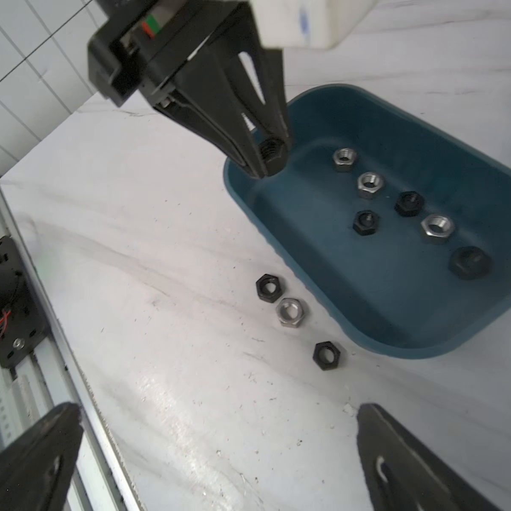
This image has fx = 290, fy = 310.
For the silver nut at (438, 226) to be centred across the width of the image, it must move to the left.
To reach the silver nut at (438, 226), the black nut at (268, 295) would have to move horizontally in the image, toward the right.
